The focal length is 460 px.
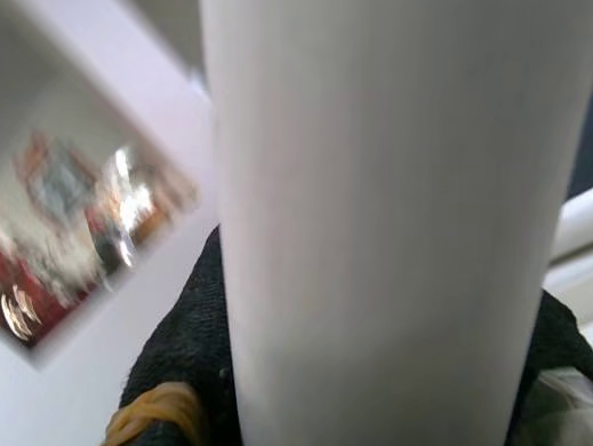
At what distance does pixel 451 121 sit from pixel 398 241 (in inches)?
0.58

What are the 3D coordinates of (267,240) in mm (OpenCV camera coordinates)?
(-4, 2, 58)

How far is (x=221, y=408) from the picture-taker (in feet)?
0.197

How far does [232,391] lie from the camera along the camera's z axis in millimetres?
61

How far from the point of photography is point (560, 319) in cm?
7.2

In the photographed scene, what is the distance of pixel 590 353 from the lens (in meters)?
0.067

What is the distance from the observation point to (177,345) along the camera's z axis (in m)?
0.062

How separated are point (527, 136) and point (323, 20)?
1.01 inches

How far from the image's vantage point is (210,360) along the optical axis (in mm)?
61

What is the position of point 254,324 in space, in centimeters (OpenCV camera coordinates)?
(-0.5, 1.3, 6.0)

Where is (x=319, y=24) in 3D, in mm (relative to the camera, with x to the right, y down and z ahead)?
(2, -21, 47)

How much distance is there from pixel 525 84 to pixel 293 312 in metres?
0.038

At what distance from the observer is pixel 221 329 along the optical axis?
64 millimetres

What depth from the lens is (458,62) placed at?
0.154 ft

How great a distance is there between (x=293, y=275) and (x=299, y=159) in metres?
0.015

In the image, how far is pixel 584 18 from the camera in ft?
0.158
